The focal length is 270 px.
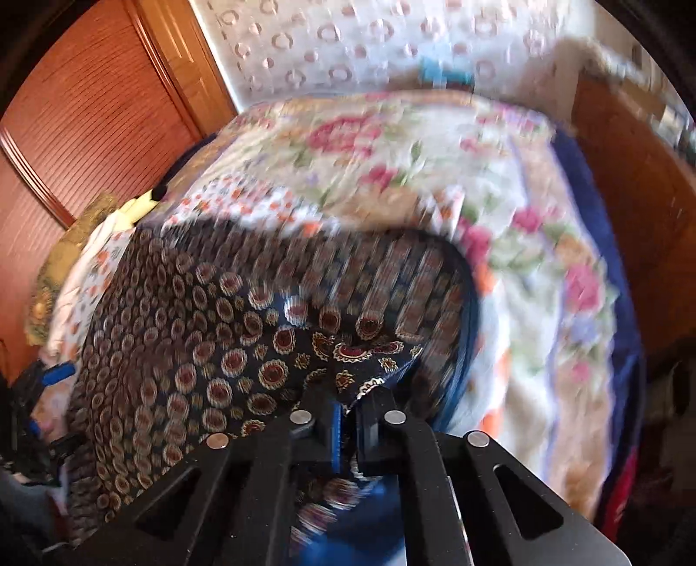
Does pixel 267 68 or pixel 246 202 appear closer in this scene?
pixel 246 202

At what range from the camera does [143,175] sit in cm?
75.3

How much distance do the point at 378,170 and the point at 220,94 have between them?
5.914 feet

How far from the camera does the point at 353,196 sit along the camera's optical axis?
1.904 ft

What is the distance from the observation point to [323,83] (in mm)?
1384

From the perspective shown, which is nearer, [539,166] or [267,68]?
[539,166]

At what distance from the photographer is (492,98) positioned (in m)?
1.093

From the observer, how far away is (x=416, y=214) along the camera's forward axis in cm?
52.4

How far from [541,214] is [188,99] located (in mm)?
1375

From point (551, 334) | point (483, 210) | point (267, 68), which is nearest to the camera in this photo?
point (551, 334)

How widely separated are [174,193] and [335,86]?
1372mm

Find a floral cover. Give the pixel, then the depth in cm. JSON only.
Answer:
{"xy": [500, 209], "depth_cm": 50.0}

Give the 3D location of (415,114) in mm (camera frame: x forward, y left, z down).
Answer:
(734, -227, -599)

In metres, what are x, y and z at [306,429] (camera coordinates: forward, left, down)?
(0.077, 0.012, 0.041)

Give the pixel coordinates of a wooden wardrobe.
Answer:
(87, 113)

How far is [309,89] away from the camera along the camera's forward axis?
144.6cm

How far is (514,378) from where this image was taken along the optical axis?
0.341 m

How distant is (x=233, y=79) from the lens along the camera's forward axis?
141.6cm

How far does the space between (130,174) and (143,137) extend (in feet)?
0.526

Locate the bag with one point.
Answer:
(209, 348)
